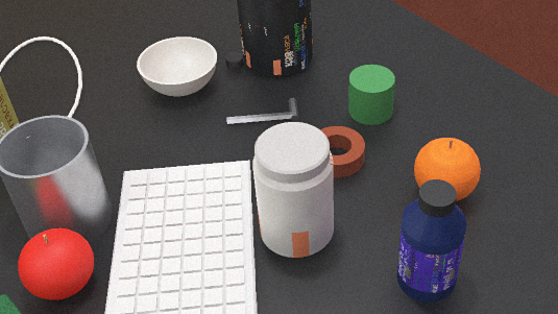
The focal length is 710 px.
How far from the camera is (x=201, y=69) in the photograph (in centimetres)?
88.0

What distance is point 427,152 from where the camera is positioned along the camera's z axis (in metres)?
0.690

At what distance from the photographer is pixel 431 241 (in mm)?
576

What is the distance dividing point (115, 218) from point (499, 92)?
0.457 m

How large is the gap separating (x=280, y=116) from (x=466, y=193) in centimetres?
23.5

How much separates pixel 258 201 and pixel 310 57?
11.28 inches

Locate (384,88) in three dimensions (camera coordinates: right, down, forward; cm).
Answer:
(11.5, -7.5, 77.5)

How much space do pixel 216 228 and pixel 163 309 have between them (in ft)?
0.312

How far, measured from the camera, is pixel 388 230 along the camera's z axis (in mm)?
693

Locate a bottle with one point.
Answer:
(431, 243)

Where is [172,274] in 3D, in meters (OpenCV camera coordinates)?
(-0.095, 0.106, 0.655)

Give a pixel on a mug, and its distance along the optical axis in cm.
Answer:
[61, 189], 64.8 cm

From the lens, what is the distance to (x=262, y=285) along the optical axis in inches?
25.88

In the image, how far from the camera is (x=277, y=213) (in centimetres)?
63.1

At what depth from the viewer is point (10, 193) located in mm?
660

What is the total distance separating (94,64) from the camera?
2.998ft

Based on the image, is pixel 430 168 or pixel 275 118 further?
pixel 275 118
